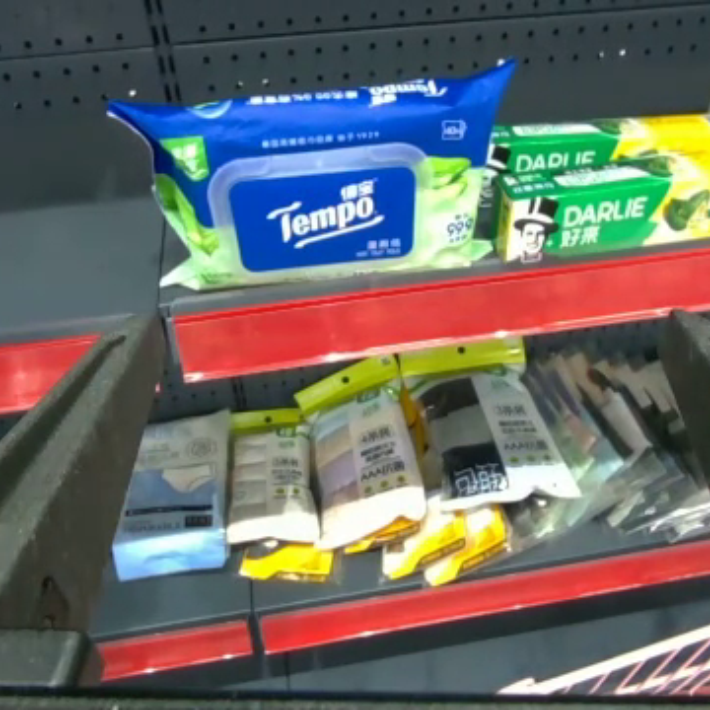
Sliding the white pack at 271,494 over to the green wipes pack at 318,184 would move it in the image in this vertical direction: up.
In terms of distance from the viewer, the green wipes pack at 318,184 is, compared with the white pack at 271,494, closer.
